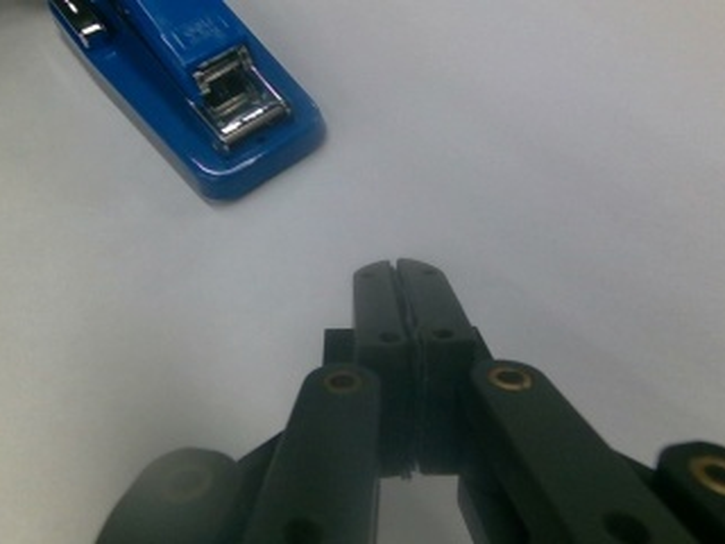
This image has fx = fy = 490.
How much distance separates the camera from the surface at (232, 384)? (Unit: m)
Its depth is about 0.135 metres.
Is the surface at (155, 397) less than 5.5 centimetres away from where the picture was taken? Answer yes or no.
No
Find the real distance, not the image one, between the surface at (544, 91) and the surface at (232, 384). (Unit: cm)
Roughly 14.8 centimetres.
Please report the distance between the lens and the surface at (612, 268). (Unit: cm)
About 14.7 centimetres from the camera.
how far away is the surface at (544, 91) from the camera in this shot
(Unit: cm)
Estimated at 18.0 centimetres.
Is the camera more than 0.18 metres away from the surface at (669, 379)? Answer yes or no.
No
